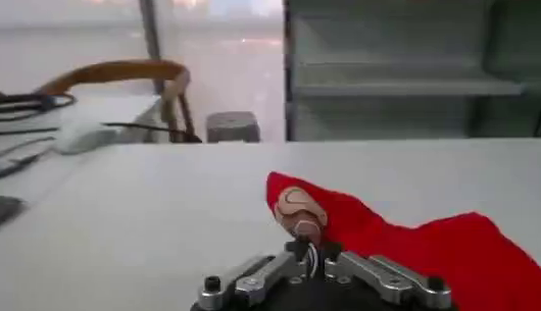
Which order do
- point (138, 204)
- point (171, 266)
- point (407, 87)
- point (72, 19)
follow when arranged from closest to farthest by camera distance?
point (171, 266) → point (138, 204) → point (407, 87) → point (72, 19)

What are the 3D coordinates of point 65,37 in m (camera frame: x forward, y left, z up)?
(1.825, 1.056, 0.613)

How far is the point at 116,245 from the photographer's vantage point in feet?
1.23

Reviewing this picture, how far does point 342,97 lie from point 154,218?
1337 mm

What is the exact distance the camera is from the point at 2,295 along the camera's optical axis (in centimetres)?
31.8

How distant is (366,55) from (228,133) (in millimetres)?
741

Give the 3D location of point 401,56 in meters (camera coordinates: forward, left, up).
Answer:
(1.538, -0.613, 0.461)

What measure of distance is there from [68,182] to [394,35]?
4.714 ft

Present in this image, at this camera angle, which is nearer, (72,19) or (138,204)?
(138,204)

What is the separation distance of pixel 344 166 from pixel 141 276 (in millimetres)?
324

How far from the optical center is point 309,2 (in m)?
1.47

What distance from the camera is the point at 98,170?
54.3 centimetres

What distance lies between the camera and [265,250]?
0.35 metres

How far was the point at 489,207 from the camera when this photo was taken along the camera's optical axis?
1.329 feet

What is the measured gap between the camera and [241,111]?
1786mm

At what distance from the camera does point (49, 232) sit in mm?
400

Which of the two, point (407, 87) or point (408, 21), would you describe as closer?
point (407, 87)
